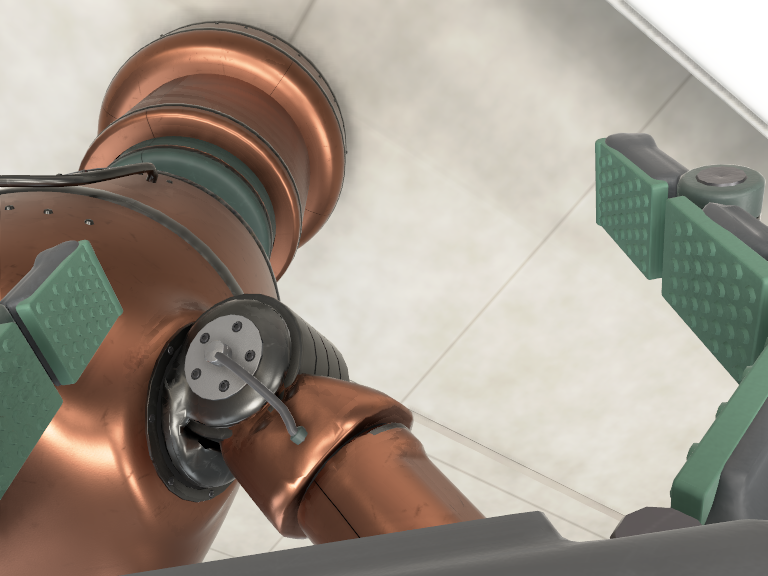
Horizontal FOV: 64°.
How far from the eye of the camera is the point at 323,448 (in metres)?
0.37

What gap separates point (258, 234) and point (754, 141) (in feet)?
4.10

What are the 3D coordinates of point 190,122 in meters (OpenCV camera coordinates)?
(-0.302, -0.259, 0.954)

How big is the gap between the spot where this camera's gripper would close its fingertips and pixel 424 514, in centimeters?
21.5

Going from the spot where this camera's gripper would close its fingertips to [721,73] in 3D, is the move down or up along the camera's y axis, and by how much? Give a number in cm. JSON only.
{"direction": "up", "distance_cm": 22.3}

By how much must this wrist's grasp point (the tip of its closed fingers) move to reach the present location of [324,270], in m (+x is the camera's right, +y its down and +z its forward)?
(-0.148, -0.031, 1.462)

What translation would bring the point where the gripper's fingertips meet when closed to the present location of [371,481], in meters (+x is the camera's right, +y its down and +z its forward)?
(0.004, 0.126, 0.177)

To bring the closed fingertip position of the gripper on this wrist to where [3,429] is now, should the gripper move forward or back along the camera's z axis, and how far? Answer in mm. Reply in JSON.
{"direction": "back", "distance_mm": 45}

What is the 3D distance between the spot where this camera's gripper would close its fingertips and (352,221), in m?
1.40

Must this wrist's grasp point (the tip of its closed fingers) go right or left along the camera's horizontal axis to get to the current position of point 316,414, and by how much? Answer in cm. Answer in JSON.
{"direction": "left", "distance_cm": 3.1}

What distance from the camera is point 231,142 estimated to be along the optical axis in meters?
0.97

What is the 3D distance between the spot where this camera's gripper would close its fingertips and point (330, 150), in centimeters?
113.6

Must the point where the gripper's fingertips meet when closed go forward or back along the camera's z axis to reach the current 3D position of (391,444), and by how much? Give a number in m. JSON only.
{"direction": "forward", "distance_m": 0.201}

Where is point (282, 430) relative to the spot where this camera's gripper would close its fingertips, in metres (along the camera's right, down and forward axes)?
(-0.053, 0.105, 0.213)

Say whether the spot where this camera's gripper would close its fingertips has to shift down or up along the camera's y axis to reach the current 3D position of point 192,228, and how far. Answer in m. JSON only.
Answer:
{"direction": "up", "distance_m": 0.042}

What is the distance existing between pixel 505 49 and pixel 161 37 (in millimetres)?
726

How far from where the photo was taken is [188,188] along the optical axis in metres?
0.70

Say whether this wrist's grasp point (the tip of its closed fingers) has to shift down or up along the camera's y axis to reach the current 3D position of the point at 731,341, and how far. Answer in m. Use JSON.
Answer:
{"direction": "down", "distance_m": 0.026}

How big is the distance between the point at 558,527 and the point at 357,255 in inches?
52.18

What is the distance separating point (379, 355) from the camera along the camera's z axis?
178.3 centimetres
